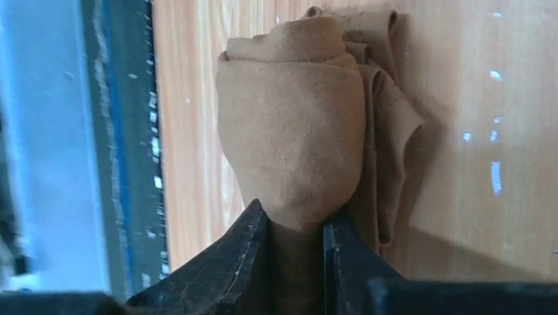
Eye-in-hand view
Question: What's the z-distance of the spot at pixel (355, 178) from the camera? [cm] Digits only.
Answer: 12.0

Question: What's the z-distance of the spot at pixel (502, 239) from the camera? [cm] Digits only.
Answer: 11.4

Question: What's the z-distance of the spot at pixel (269, 267) from the camera? [cm] Digits only.
Answer: 9.3

Question: What's the z-distance of the spot at pixel (16, 179) from the camera? [cm] Digits only.
Answer: 73.7

